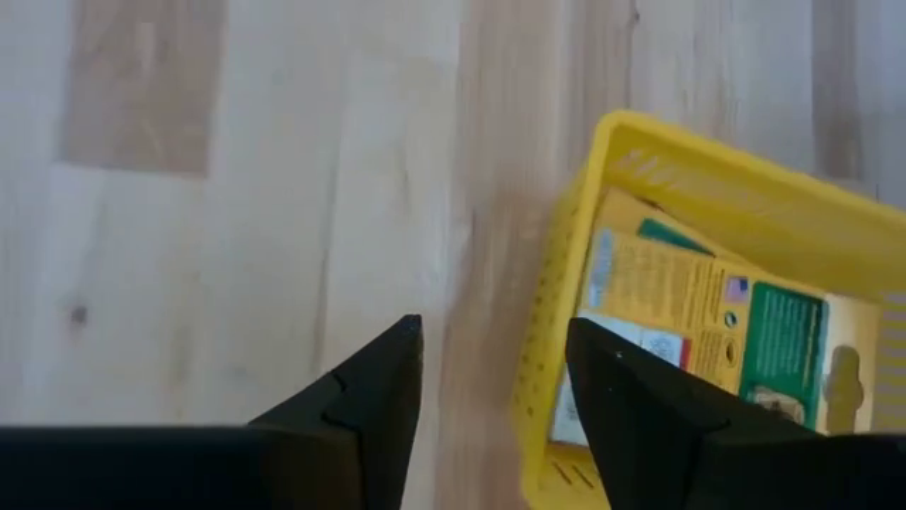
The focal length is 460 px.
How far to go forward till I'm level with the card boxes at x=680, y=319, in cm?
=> 4.1 centimetres.
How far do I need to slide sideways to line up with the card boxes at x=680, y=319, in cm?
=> 6.5 centimetres right.
